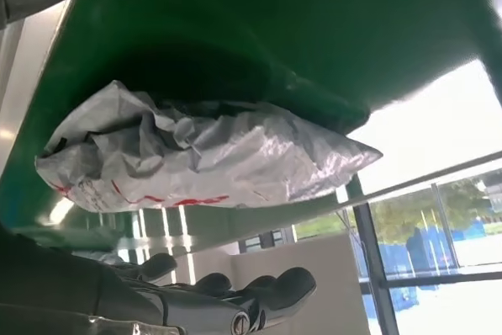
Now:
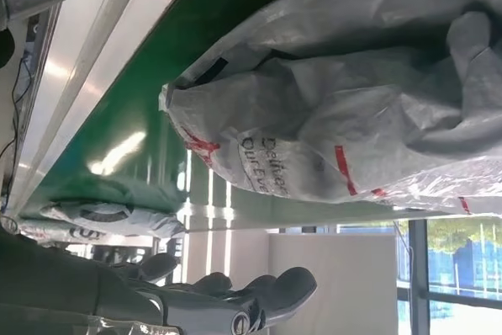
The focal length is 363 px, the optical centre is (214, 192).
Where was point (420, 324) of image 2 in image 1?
[386, 314]
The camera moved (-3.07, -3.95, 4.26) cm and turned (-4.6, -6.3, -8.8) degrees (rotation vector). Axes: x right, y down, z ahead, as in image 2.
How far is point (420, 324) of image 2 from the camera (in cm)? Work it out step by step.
In image 1: (386, 314)
Lens distortion: small
Without the rotation = (386, 314) rotated by (4.6, 6.3, 8.8) degrees = (412, 317)
Disparity in x = 412 - 420 = -8 px, too small to triangulate
Depth by eye ≈ 286.7 cm
